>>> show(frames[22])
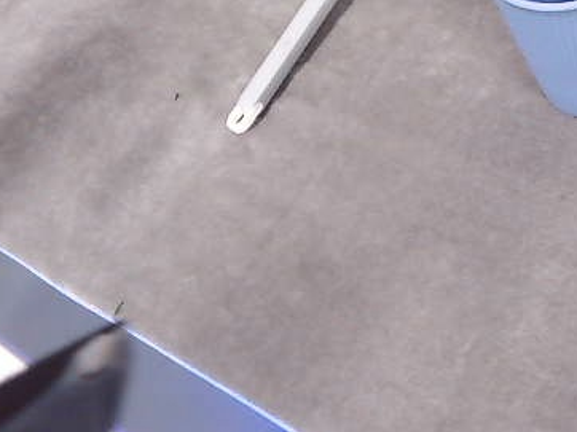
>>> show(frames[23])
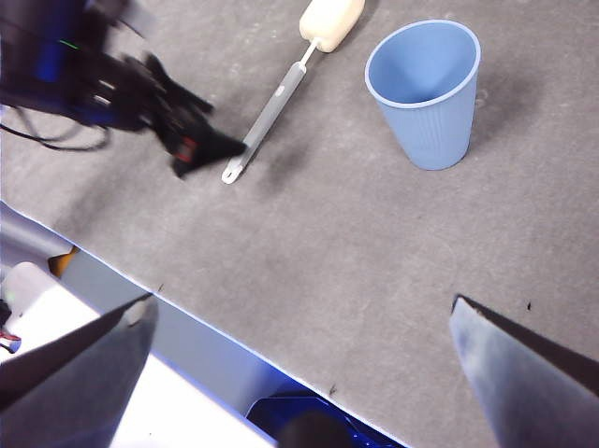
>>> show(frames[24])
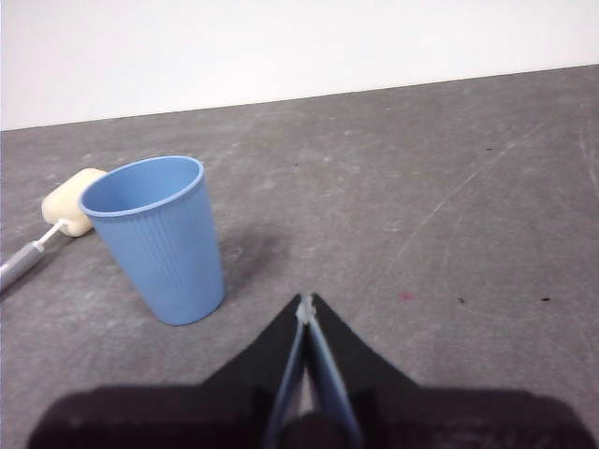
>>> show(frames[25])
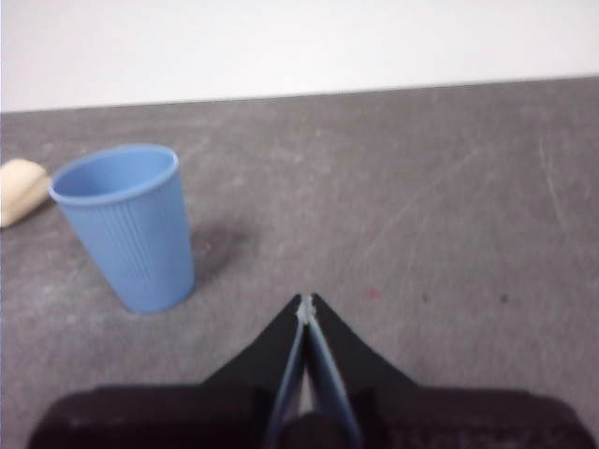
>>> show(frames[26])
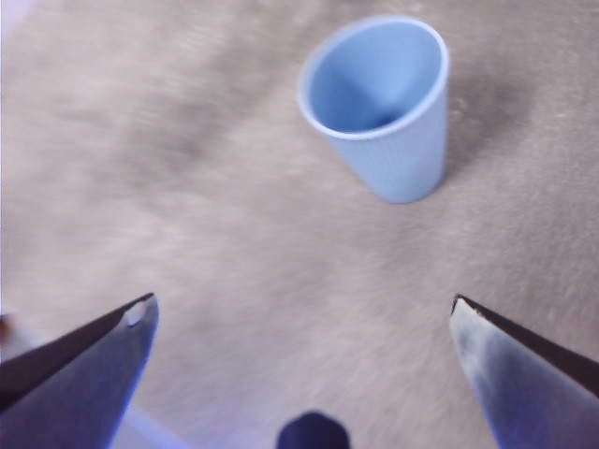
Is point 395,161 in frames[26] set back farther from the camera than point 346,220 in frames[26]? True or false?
False.

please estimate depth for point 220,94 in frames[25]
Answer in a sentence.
The camera sees point 220,94 in frames[25] at a depth of 0.760 m.

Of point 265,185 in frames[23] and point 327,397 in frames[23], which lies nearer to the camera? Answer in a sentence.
The nearer to the camera, of point 265,185 in frames[23] and point 327,397 in frames[23], is point 327,397 in frames[23].

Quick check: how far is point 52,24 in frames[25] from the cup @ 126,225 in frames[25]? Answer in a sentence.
The distance from point 52,24 in frames[25] to the cup @ 126,225 in frames[25] is 0.664 m.

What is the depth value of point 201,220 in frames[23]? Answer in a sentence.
The distance between the lens and point 201,220 in frames[23] is 0.474 m.

